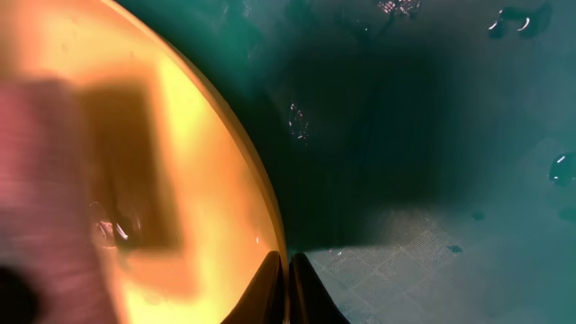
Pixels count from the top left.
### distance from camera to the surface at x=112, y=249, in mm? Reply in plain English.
The camera sees the surface at x=112, y=249 at a depth of 126 millimeters.

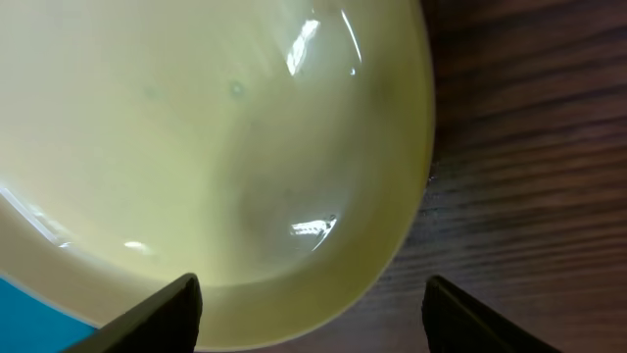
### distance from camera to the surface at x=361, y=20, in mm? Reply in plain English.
The camera sees the surface at x=361, y=20 at a depth of 92 millimeters.

